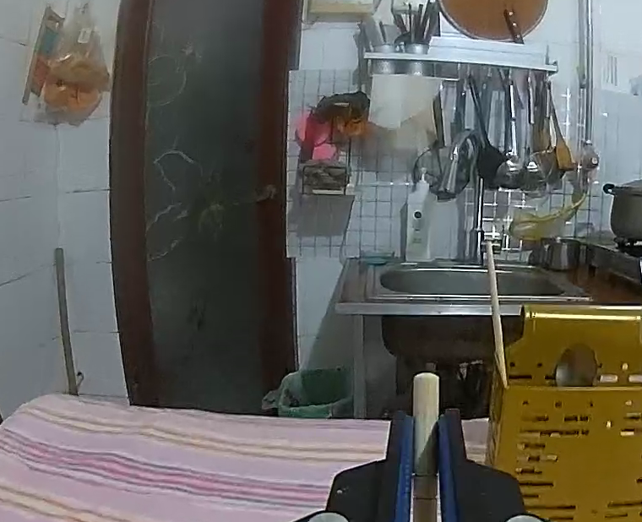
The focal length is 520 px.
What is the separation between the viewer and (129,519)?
361mm

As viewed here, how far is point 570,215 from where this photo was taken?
4.983 ft

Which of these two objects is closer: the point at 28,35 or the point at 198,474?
the point at 198,474

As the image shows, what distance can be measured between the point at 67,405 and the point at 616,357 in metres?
0.582

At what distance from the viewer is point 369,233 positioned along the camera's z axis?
5.333 ft

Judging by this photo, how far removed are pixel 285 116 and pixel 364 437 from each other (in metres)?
1.290

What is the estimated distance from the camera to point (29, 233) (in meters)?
1.566

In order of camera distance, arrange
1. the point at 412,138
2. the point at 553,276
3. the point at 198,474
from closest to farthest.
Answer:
the point at 198,474 → the point at 553,276 → the point at 412,138

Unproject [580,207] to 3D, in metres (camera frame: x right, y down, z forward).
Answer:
(0.822, -0.184, 1.521)

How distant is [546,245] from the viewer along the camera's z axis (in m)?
1.504

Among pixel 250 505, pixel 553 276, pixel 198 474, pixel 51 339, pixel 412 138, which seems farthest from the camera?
pixel 51 339

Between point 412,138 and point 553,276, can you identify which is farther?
point 412,138

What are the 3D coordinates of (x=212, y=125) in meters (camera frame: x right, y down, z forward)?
(-0.365, -0.440, 1.650)

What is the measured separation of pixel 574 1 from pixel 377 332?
1.275m

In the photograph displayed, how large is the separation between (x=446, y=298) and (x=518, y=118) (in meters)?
0.718

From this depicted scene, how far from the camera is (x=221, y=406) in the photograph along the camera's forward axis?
1.804 metres

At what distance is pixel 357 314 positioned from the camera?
1.080m

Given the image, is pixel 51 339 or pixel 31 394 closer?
pixel 31 394

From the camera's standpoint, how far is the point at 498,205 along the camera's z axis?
1.528 meters

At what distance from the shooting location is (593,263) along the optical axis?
1.385 metres

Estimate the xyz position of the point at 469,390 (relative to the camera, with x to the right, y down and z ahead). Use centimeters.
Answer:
(39.8, 35.2, 134.7)

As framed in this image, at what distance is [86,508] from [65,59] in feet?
5.085

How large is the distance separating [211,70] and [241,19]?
19.4 cm
